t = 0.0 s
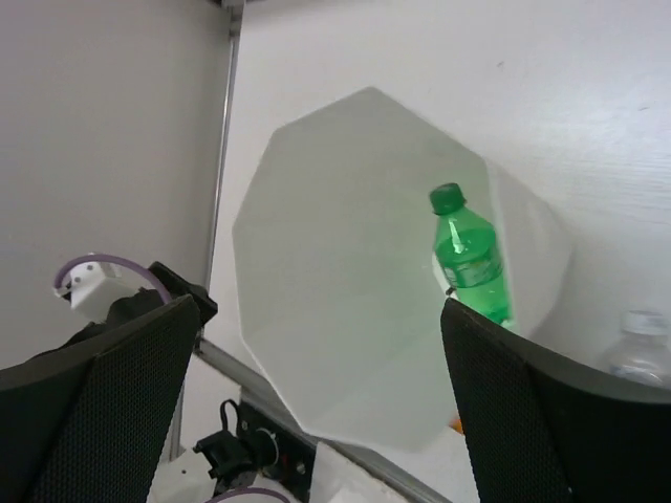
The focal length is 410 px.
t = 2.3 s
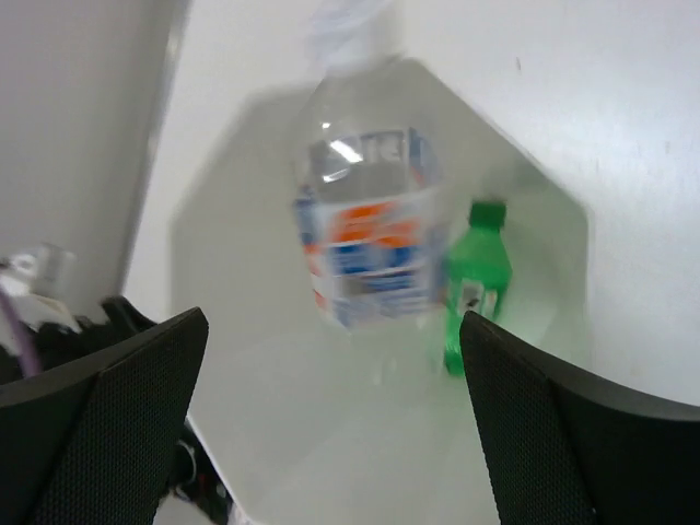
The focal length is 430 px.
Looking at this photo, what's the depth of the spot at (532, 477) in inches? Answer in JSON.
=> {"value_in": 3.5}
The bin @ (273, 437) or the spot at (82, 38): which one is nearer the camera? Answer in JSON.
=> {"value": "bin @ (273, 437)"}
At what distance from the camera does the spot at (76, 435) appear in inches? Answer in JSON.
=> {"value_in": 3.2}
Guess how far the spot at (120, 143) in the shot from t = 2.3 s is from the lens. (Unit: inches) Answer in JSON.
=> {"value_in": 28.4}
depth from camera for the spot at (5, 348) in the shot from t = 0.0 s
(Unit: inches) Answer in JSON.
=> {"value_in": 26.4}
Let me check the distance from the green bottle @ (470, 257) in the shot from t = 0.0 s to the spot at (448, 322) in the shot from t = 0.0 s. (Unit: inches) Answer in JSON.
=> {"value_in": 7.5}
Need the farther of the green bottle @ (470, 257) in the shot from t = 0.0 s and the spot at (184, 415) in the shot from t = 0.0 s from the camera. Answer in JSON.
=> {"value": "spot at (184, 415) in the shot from t = 0.0 s"}
